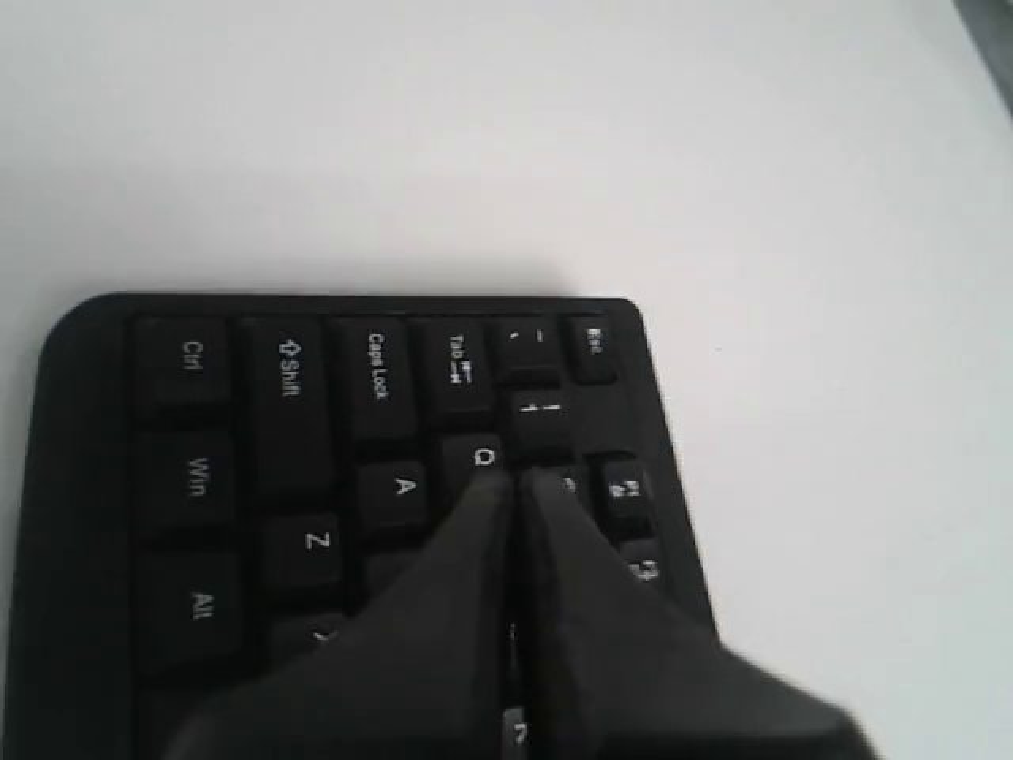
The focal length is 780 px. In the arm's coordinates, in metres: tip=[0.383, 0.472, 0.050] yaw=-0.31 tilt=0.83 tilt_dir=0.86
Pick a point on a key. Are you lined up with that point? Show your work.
Key: at (187, 592)
Going straight down, the gripper lands at: (392, 599)
Offset right in the image ≈ -0.045 m
Offset up in the image ≈ -0.002 m
Image right, in the arm's axes = (cos(yaw), sin(yaw)) = (cos(-0.31), sin(-0.31)) = (0.952, -0.305)
Image up, in the arm's axes = (-sin(yaw), cos(yaw)) = (0.305, 0.952)
Move = offset right · image right + offset up · image up = -0.045 · (0.952, -0.305) + (-0.002) · (0.305, 0.952) = (-0.043, 0.012) m
New position = tip + move = (0.383, 0.472) + (-0.043, 0.012) = (0.340, 0.484) m
Distance to move = √((-0.043)² + 0.012²) = 0.045 m
Lined up (within 0.02 m)? 0.045 ≥ 0.02, so no
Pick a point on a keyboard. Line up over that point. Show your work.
Keyboard: at (247, 459)
Going straight down, the gripper lands at: (392, 599)
Offset right in the image ≈ -0.037 m
Offset up in the image ≈ 0.024 m
Image right, in the arm's axes = (cos(yaw), sin(yaw)) = (cos(-0.31), sin(-0.31)) = (0.952, -0.305)
Image up, in the arm's axes = (-sin(yaw), cos(yaw)) = (0.305, 0.952)
Move = offset right · image right + offset up · image up = -0.037 · (0.952, -0.305) + 0.024 · (0.305, 0.952) = (-0.028, 0.034) m
New position = tip + move = (0.383, 0.472) + (-0.028, 0.034) = (0.355, 0.506) m
Distance to move = √((-0.028)² + 0.034²) = 0.044 m
Lined up already (within 0.02 m)? 0.044 ≥ 0.02, so no
